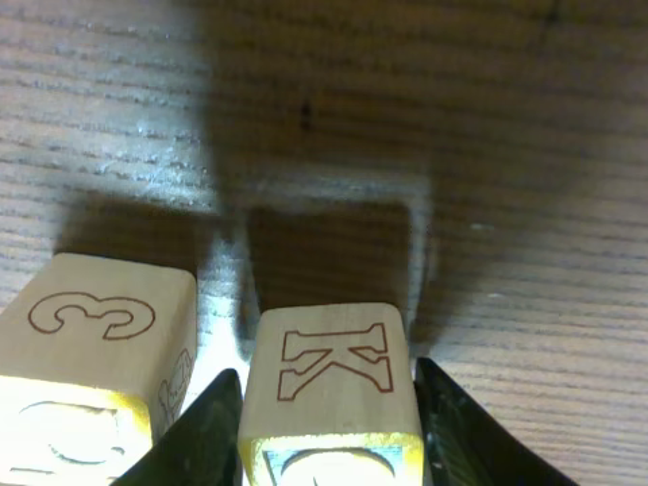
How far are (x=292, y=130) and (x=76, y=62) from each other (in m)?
0.04

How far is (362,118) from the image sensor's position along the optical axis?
0.237 feet

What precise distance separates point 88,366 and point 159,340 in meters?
0.01

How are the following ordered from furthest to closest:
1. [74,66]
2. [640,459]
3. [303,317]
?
[640,459] → [303,317] → [74,66]

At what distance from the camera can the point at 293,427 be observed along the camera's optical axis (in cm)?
7.0

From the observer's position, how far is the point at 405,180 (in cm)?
7.8

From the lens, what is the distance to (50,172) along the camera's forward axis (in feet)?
0.25

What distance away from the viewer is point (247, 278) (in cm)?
9.0

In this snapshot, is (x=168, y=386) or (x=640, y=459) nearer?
(x=168, y=386)

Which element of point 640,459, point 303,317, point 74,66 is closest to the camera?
point 74,66

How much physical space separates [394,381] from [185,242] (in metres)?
0.05

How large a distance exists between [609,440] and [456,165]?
0.312ft

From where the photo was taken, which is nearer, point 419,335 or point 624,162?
point 624,162

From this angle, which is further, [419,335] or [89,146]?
[419,335]

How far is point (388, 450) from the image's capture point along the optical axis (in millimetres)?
71

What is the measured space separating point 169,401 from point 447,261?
0.06 metres

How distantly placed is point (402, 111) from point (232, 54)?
28 mm

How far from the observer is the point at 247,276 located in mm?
90

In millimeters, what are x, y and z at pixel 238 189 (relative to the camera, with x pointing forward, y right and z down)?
(79, -16, -10)

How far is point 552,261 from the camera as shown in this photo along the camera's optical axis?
8.7cm

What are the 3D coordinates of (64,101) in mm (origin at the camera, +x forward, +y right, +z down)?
(71, -43, -23)

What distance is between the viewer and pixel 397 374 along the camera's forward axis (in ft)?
0.25

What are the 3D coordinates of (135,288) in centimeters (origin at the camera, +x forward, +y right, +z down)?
(8.2, -3.5, 0.8)
